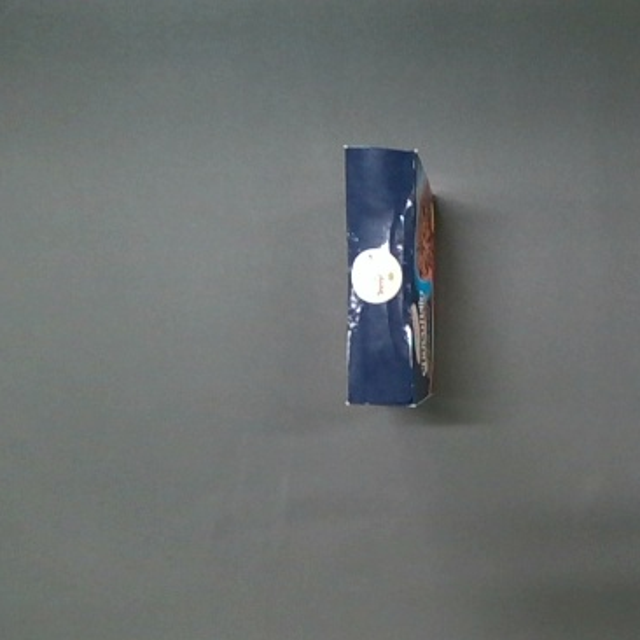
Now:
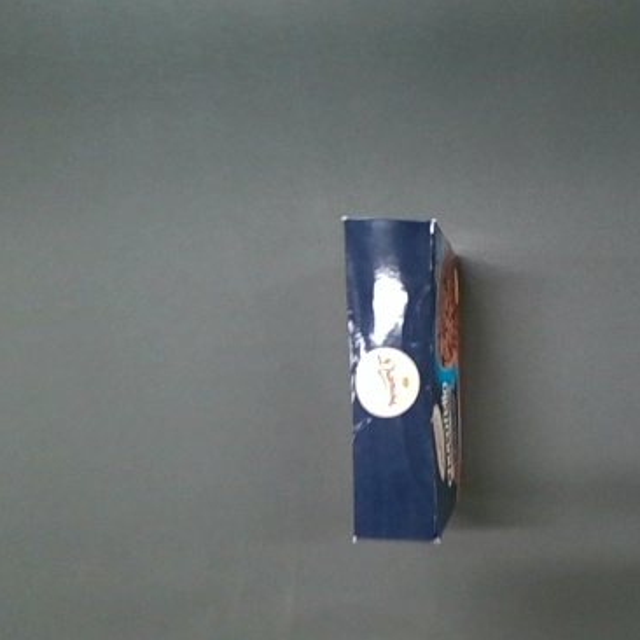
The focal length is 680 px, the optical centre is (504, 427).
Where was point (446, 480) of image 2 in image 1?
[421, 368]
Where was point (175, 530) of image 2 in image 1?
[192, 418]
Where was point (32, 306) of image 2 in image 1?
[76, 226]
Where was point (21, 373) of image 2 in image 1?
[65, 282]
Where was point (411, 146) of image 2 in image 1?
[398, 101]
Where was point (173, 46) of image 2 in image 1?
[201, 12]
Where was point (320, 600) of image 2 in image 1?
[313, 480]
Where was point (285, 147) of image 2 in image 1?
[293, 99]
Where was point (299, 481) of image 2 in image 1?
[298, 379]
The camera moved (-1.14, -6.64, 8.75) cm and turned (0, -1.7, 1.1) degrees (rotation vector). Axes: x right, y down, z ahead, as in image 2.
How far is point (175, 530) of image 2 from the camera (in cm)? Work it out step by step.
Same point in image 1: (192, 418)
Lens distortion: small
With the camera's turn undone = (192, 418) rotated by (0, 1.7, -1.1) degrees = (216, 424)
Shift in y = 424 - 530 = -106 px
Pixels from centre = 424 - 427 = -3 px
Depth = (focal length * move down - pixels from centre * move ahead) / shift = (680 * (-6.64) - (-3) * 8.75) / (-106) = (-4515.2 - (-26.25)) / (-106) = -4488.95 / (-106) = 42.3 cm
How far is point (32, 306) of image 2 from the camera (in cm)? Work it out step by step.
Same point in image 1: (76, 226)
Lens distortion: small
With the camera's turn undone = (76, 226) rotated by (0, 1.7, -1.1) degrees = (100, 238)
Shift in x = 100 - 32 = 68 px
Pixels from centre = 100 - 504 = -404 px
Depth = (focal length * move right - pixels from centre * move ahead) / shift = (680 * (-1.14) - (-404) * 8.75) / 68 = (-775.2 - (-3535)) / 68 = 2759.8 / 68 = 40.6 cm
